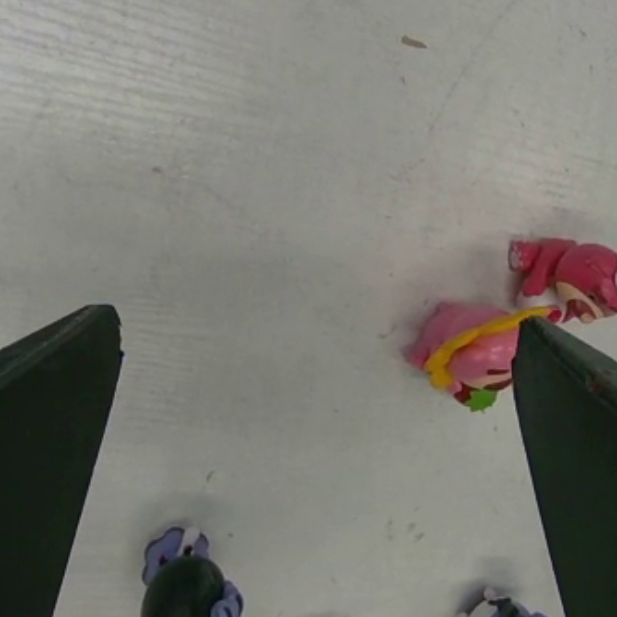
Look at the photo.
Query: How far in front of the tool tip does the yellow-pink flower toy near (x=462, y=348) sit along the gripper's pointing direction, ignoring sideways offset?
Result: 7.6 cm
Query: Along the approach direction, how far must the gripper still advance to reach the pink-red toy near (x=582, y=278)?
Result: 10.8 cm
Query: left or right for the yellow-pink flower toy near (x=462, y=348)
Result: right
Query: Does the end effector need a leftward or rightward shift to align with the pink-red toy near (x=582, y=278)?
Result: right
